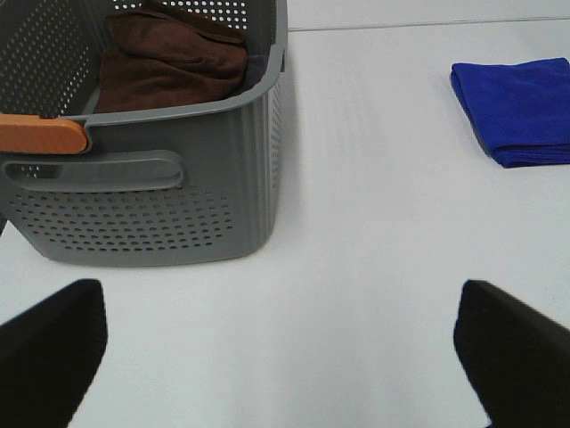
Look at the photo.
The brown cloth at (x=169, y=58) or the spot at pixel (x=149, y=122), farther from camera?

brown cloth at (x=169, y=58)

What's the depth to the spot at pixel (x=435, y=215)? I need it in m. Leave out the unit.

0.427

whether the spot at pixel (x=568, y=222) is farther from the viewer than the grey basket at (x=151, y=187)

yes

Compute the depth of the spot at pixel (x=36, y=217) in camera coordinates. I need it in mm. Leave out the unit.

339

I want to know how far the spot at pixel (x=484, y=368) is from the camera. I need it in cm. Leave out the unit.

10.8

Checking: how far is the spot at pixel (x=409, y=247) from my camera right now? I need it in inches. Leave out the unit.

16.0

